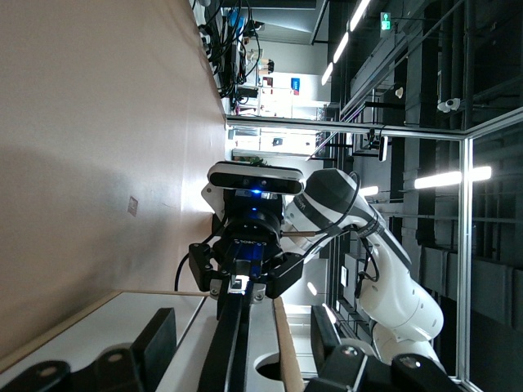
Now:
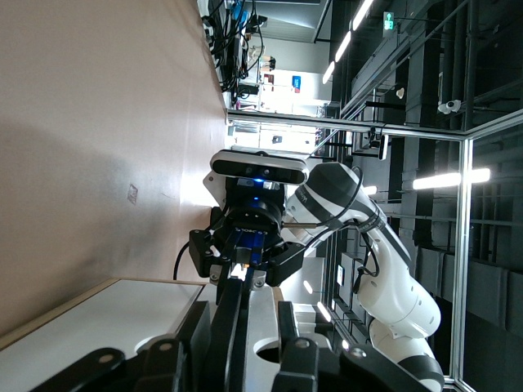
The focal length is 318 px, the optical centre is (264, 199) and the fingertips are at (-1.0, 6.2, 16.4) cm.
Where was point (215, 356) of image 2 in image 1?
[214, 374]
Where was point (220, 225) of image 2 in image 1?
[219, 237]
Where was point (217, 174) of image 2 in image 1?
[215, 186]
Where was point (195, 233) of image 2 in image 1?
[195, 247]
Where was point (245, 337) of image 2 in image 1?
[245, 353]
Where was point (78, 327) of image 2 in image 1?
[81, 344]
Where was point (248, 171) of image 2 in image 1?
[245, 182]
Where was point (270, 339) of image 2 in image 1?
[270, 354]
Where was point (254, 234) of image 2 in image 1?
[253, 246]
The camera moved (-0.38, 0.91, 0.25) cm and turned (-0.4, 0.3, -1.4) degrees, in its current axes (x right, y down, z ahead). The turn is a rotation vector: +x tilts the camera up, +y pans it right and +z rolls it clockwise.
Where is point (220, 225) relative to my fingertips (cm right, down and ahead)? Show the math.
In image 1: (219, 237)
Lens distortion: small
Corrected for the turn = (219, 237) rotated by (0.4, -0.3, 1.4) degrees = (216, 234)
Parallax in y = 234 - 225 = 9 px, too small to triangulate
Depth by eye ≈ 37.3 cm
Right of the camera = (x - centre x) · depth / focal length = (220 - 264) · 37.3 / 318 = -5.2 cm
Down from the camera = (y - centre y) · depth / focal length = (225 - 199) · 37.3 / 318 = 3.0 cm
From the fingertips = (right, down, depth) - fingertips = (-5.2, 3.0, 37.3) - (-1.0, 6.2, 16.4) = (-4.2, -3.2, 20.9) cm
Between the fingers? no
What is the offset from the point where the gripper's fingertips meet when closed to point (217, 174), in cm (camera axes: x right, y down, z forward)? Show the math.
In image 1: (215, 186)
Lens distortion: small
Corrected for the turn = (215, 186) rotated by (0.4, -0.3, 1.4) degrees = (214, 183)
Parallax in y = 183 - 174 = 9 px, too small to triangulate
Depth by eye ≈ 36.2 cm
Right of the camera = (x - centre x) · depth / focal length = (217 - 264) · 36.2 / 318 = -5.4 cm
Down from the camera = (y - centre y) · depth / focal length = (174 - 199) · 36.2 / 318 = -2.8 cm
From the fingertips = (right, down, depth) - fingertips = (-5.4, -2.8, 36.2) - (-1.0, 6.2, 16.4) = (-4.4, -9.0, 19.8) cm
Between the fingers? no
